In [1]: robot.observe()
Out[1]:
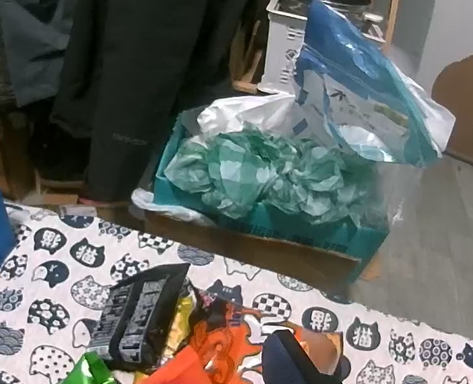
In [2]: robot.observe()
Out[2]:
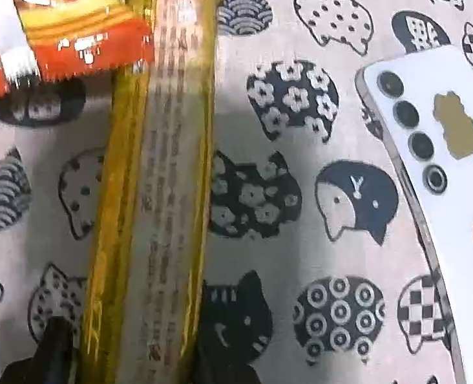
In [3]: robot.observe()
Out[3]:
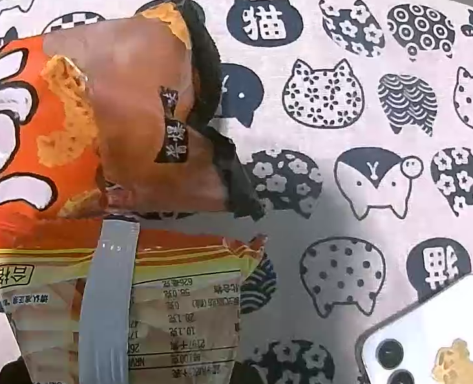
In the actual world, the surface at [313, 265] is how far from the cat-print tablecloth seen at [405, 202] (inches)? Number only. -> 2
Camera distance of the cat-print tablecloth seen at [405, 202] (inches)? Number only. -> 7
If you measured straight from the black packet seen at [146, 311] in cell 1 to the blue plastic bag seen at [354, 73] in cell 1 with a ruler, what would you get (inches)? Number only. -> 13
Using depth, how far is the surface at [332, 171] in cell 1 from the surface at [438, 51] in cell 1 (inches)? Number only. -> 49
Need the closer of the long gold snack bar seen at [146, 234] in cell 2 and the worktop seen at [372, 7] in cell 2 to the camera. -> long gold snack bar
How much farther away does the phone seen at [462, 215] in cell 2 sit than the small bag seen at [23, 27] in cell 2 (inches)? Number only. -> 2
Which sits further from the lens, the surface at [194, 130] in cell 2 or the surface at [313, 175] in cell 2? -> surface at [313, 175] in cell 2
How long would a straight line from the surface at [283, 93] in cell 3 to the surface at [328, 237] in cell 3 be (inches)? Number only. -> 3
